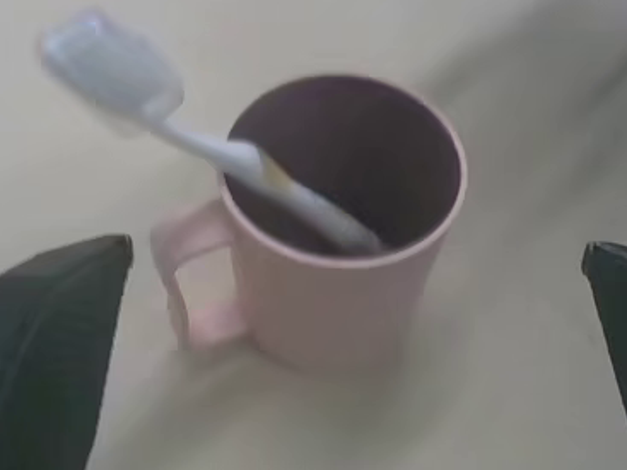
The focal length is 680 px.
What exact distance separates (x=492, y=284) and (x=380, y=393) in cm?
7.0

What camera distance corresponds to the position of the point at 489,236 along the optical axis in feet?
0.990

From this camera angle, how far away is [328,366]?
0.258 metres

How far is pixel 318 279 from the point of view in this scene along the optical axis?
19.7 cm

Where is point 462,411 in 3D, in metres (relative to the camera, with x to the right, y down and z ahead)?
(0.057, 0.067, 0.259)

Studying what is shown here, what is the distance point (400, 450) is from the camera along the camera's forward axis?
0.250 meters

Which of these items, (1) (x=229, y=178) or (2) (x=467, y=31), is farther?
(2) (x=467, y=31)

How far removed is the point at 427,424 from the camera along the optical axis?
255 millimetres

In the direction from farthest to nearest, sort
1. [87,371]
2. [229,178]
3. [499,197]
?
[499,197] > [229,178] > [87,371]

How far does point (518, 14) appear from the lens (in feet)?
1.284

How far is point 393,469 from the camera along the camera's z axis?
24.6 cm

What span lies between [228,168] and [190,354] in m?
0.094

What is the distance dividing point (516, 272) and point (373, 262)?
122 millimetres

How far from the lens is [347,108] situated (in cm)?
23.0

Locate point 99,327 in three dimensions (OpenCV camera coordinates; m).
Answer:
(-0.028, 0.012, 0.088)

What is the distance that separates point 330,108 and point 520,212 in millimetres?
124

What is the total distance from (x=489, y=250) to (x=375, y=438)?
99 mm

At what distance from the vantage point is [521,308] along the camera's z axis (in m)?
0.283

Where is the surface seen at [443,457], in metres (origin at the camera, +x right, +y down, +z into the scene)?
(0.048, 0.082, 0.249)

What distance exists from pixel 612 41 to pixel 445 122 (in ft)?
0.742

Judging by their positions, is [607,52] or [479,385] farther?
[607,52]

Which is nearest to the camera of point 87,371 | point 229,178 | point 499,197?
point 87,371

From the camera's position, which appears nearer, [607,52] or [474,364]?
[474,364]
